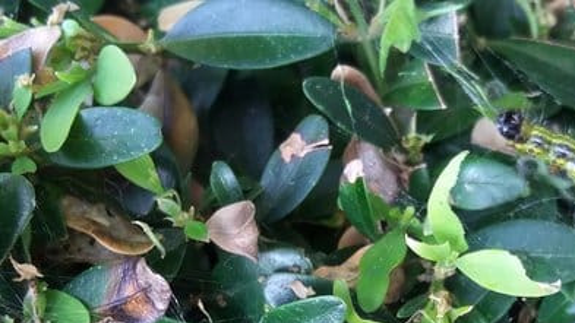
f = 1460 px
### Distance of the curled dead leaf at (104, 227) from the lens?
170 millimetres

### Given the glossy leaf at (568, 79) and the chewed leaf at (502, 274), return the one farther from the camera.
The glossy leaf

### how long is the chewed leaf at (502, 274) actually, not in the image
12 millimetres

